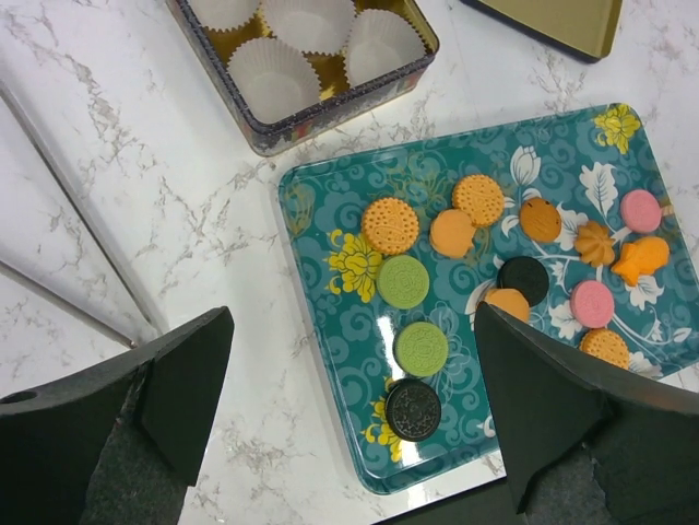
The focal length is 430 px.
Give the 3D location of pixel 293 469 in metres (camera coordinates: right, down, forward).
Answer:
(-0.047, 0.156, 0.324)

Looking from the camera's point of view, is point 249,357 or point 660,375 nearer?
point 249,357

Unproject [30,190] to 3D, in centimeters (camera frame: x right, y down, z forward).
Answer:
(-24.0, -5.4, 31.1)

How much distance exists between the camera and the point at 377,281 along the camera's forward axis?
1.150 ft

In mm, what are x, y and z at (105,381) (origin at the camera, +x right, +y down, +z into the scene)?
(-49, 23, 83)

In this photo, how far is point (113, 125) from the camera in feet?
1.089

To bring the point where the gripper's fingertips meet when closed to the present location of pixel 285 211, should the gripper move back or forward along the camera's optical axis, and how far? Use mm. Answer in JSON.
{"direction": "forward", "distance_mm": 190}

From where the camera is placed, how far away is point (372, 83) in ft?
1.089

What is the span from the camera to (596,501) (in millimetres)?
76

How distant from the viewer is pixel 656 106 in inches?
18.18

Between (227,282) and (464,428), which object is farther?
(464,428)

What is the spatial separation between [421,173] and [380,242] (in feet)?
0.261

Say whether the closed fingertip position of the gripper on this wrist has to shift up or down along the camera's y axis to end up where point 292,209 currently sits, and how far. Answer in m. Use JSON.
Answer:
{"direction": "up", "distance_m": 0.063}

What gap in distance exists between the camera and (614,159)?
43.2 centimetres

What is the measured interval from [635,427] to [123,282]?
331 millimetres

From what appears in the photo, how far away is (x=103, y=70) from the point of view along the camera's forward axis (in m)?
0.336

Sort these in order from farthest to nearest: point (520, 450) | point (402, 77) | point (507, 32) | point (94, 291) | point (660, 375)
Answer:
point (507, 32)
point (660, 375)
point (402, 77)
point (94, 291)
point (520, 450)

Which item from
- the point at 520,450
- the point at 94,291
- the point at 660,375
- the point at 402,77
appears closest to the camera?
the point at 520,450

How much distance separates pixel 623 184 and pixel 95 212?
48.1 centimetres

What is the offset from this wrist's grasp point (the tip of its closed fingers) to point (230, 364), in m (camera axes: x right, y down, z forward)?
(-0.093, 0.058, 0.176)

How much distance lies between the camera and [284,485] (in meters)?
0.321

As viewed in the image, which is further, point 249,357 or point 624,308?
point 624,308

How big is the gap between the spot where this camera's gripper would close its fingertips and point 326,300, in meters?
0.197

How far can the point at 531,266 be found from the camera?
1.237 feet

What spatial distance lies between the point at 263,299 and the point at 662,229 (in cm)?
39.8

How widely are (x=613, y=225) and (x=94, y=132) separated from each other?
0.469m

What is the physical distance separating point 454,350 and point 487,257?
0.289 ft
